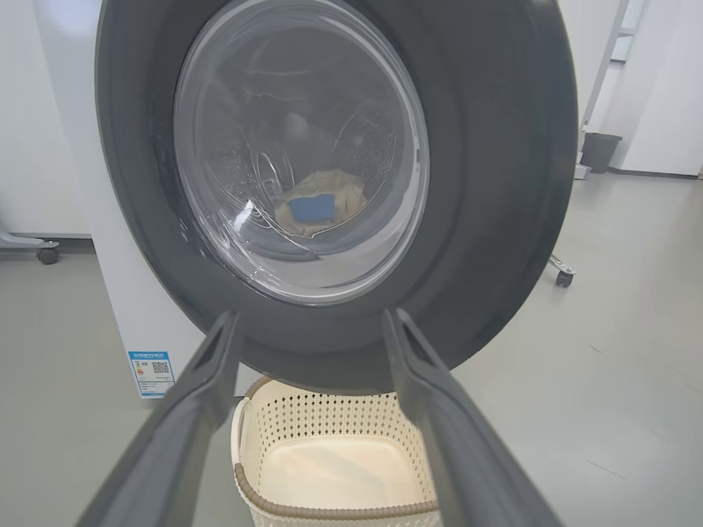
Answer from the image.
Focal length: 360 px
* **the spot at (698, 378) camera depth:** 34.3 in.
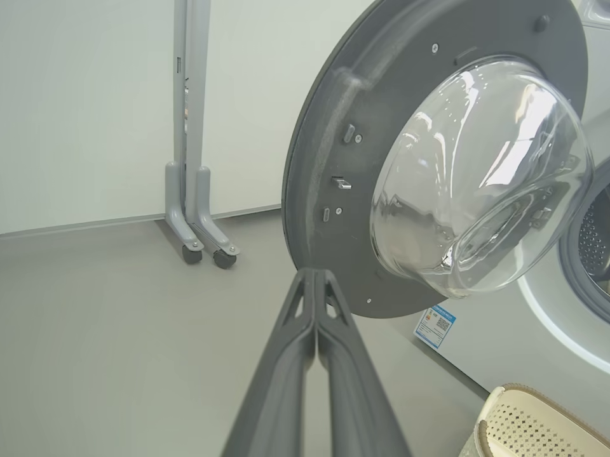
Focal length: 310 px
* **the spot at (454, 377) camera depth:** 27.2 in.
